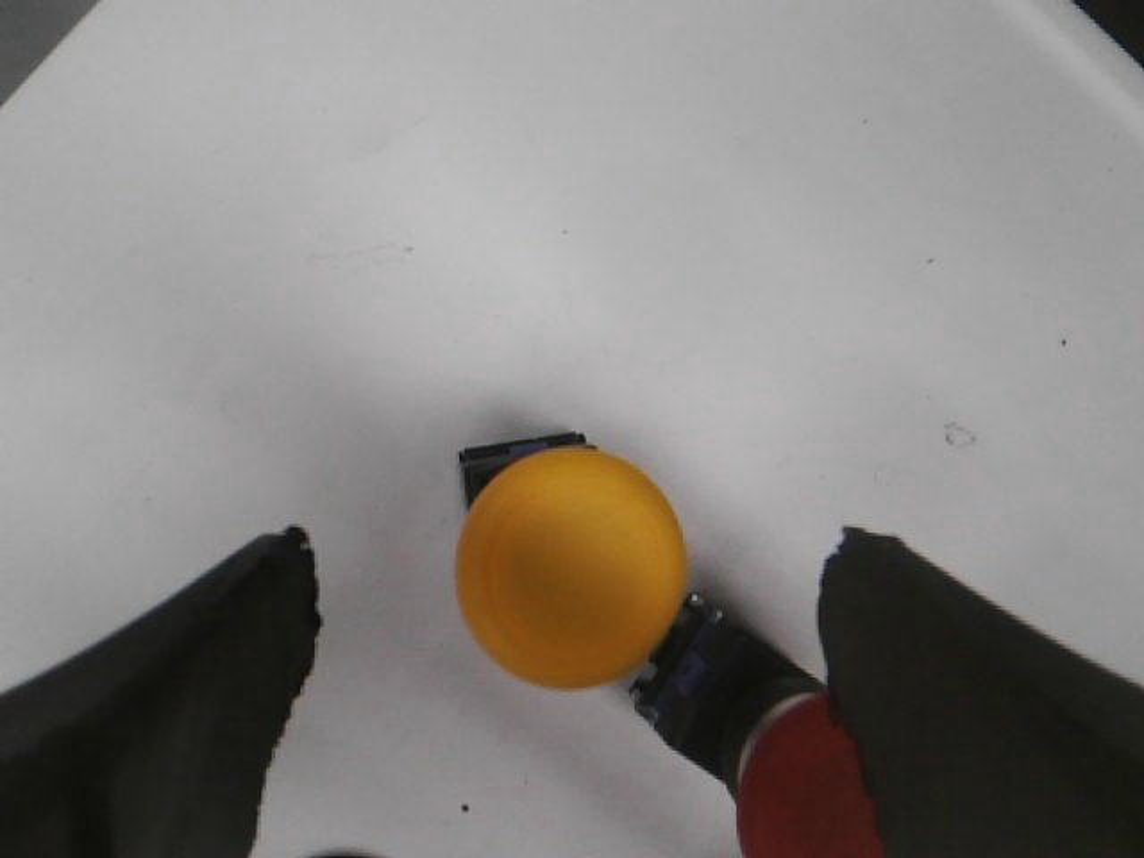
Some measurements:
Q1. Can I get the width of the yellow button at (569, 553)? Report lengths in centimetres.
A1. Approximately 3.8 cm.

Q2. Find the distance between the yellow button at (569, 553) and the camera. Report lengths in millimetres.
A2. Roughly 143 mm from the viewpoint.

